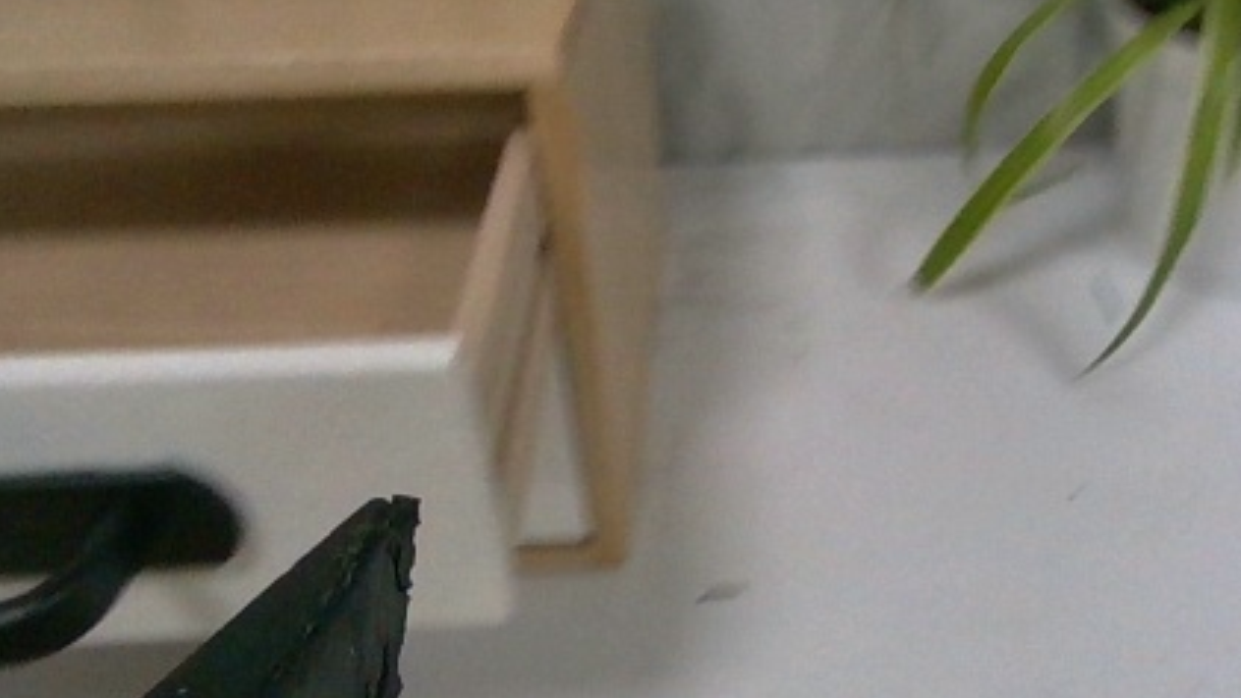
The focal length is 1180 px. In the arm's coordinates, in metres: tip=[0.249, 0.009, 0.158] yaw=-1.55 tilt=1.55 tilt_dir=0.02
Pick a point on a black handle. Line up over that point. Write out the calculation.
Black handle: at (4, 528)
Spot straight below the gripper: below the picture
Gap right in the picture ≈ -0.172 m
Gap up in the picture ≈ 0.105 m
Picture right, in the arm's axes = (cos(yaw), sin(yaw)) = (cos(-1.55), sin(-1.55)) = (0.021, -1.000)
Picture up, in the arm's axes = (-sin(yaw), cos(yaw)) = (1.000, 0.021)
Move = gap right · picture right + gap up · picture up = -0.172 · (0.021, -1.000) + 0.105 · (1.000, 0.021) = (0.101, 0.174) m
Target = tip + move = (0.249, 0.009) + (0.101, 0.174) = (0.350, 0.183) m
Length of the move = √(0.101² + 0.174²) = 0.201 m
Lined up to begin with (within 0.02 m)? 0.201 ≥ 0.02, so no
